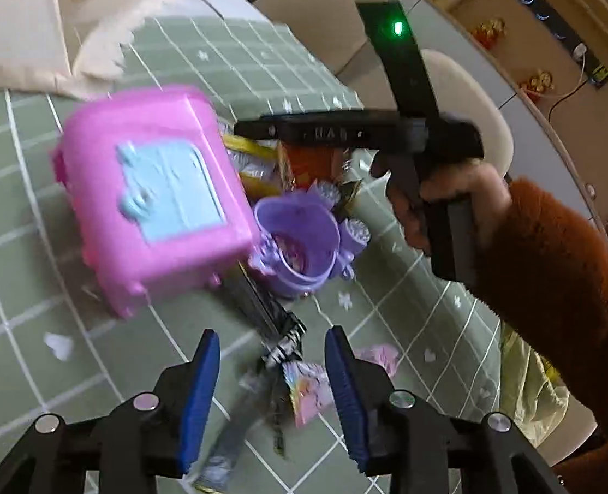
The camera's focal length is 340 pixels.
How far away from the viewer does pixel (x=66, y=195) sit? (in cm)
16.7 cm

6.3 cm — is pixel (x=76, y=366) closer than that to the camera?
no

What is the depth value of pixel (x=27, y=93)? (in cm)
17.5 cm

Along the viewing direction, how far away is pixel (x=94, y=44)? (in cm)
21.1 cm

